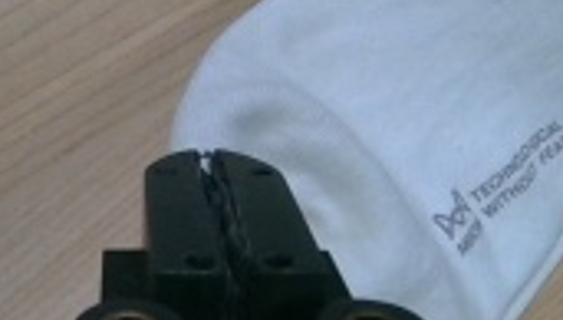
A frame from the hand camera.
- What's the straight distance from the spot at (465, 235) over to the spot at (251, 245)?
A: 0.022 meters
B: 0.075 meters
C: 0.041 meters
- B: 0.075 meters
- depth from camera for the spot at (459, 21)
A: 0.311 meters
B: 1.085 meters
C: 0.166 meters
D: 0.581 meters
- C: 0.166 meters
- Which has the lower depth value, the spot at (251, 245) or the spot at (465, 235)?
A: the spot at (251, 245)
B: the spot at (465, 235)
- A: the spot at (251, 245)
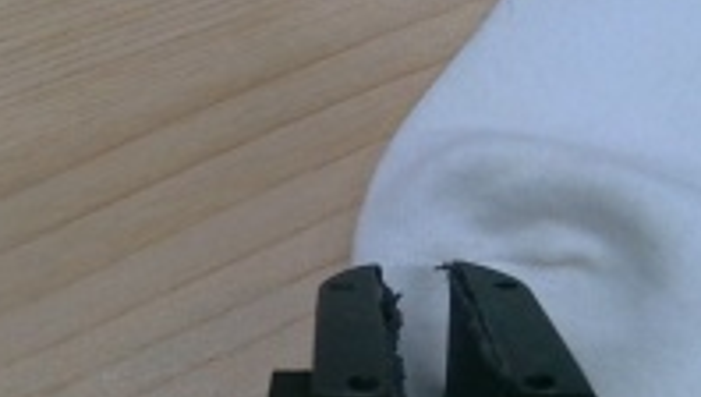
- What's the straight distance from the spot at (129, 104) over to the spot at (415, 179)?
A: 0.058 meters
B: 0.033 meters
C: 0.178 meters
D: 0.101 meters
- A: 0.058 meters
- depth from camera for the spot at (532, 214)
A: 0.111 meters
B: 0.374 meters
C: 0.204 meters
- A: 0.111 meters
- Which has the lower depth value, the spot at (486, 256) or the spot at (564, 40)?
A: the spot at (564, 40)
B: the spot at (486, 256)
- B: the spot at (486, 256)
